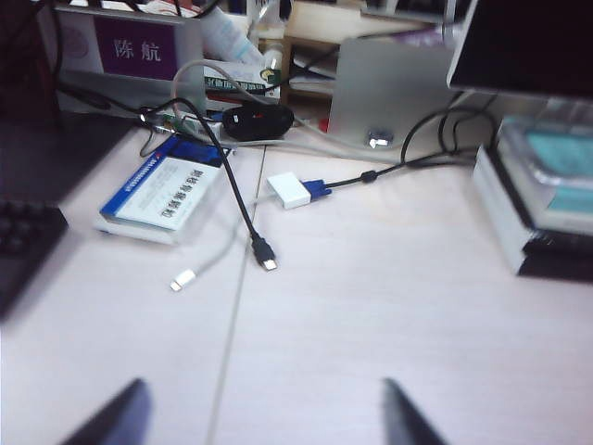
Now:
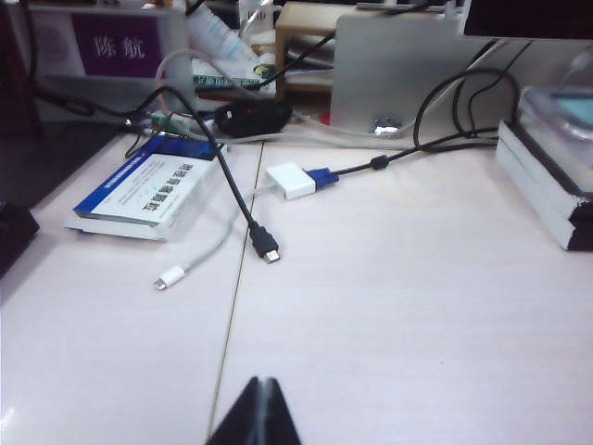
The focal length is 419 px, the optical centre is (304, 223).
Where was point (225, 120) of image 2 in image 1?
[232, 124]
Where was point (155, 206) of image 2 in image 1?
[171, 213]
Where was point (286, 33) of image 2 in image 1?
[294, 41]
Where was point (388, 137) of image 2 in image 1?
[380, 150]
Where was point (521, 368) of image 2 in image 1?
[461, 377]
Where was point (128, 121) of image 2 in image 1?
[142, 117]
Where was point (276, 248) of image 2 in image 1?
[273, 258]
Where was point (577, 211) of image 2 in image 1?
[529, 244]
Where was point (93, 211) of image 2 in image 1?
[117, 215]
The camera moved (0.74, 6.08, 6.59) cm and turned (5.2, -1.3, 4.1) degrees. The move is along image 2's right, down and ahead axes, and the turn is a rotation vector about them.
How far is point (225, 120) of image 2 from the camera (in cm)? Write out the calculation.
Same point in image 1: (232, 124)
Lens distortion: small
Corrected for the turn = (232, 124) rotated by (-5.2, 1.3, -4.1) degrees = (237, 169)
Disparity in y = 169 - 120 = 49 px
Pixels from centre = 169 - 223 = -54 px
Depth = (focal length * move down - pixels from centre * move ahead) / disparity = (419 * 6.08 - (-54) * 6.59) / 49 = (2547.52 - (-355.86)) / 49 = 2903.38 / 49 = 59.3 cm
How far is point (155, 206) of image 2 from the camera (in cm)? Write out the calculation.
Same point in image 1: (171, 213)
Lens distortion: small
Corrected for the turn = (171, 213) rotated by (-5.2, 1.3, -4.1) degrees = (182, 260)
Disparity in y = 260 - 206 = 54 px
Pixels from centre = 260 - 223 = 37 px
Depth = (focal length * move down - pixels from centre * move ahead) / disparity = (419 * 6.08 - 37 * 6.59) / 54 = (2547.52 - 243.83) / 54 = 2303.69 / 54 = 42.7 cm
